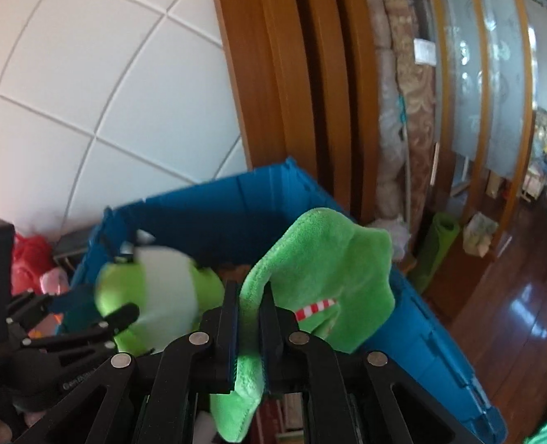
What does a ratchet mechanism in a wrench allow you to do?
It lets you keep turning a fastener one way without lifting the wrench off between strokes.

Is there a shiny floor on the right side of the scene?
Yes, there is.

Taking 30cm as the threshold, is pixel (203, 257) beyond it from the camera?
yes

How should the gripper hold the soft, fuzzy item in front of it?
Pinch a fold gently but firmly.

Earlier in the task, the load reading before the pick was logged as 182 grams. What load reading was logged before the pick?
The logged load reading was 182 grams.

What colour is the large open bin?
The large open bin is blue.

